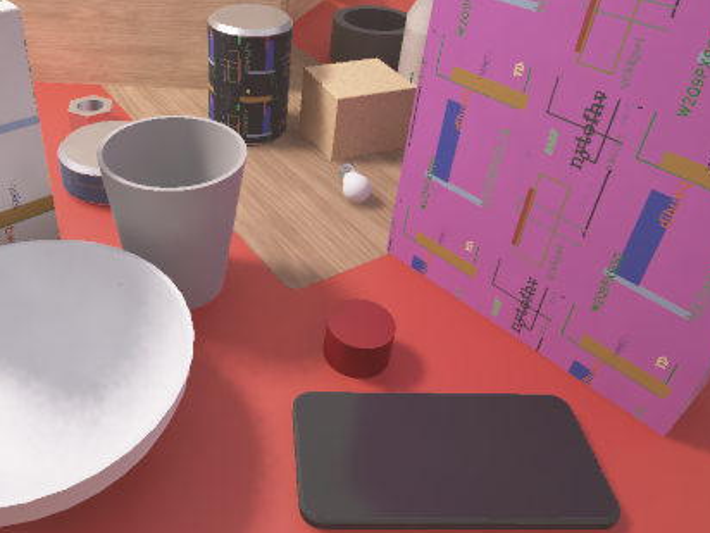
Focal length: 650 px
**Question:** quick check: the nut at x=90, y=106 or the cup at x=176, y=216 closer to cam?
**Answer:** cup

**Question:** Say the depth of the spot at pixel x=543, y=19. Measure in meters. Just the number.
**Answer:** 0.329

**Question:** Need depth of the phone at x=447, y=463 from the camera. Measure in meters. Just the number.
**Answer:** 0.346

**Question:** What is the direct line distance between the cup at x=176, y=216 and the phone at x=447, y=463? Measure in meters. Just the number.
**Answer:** 0.190

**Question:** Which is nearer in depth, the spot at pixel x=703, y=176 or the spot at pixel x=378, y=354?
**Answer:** spot at pixel x=703, y=176

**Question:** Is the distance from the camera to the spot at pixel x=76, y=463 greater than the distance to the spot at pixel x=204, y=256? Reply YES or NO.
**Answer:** NO

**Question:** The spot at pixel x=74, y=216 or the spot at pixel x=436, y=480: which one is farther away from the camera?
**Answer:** spot at pixel x=74, y=216

